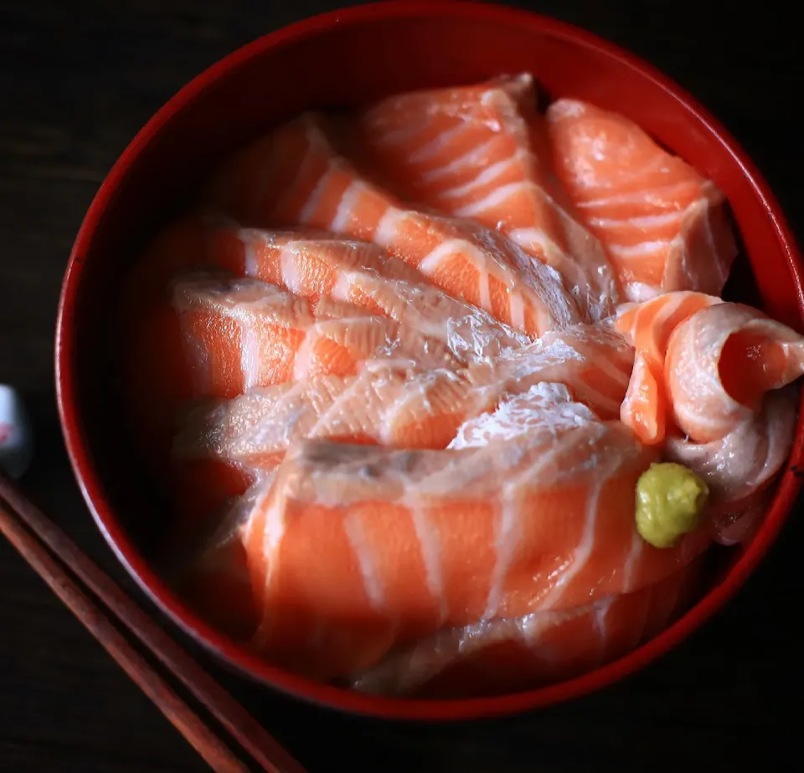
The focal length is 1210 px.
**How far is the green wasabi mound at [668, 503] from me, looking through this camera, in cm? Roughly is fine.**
Roughly 21 cm

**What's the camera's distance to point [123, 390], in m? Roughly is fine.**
Roughly 0.24 m

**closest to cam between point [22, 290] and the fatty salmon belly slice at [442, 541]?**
The fatty salmon belly slice at [442, 541]

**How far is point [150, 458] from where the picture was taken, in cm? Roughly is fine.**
Roughly 24 cm

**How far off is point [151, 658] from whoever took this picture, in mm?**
Roughly 238 mm

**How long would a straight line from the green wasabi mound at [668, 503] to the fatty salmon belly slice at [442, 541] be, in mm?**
Roughly 39 mm

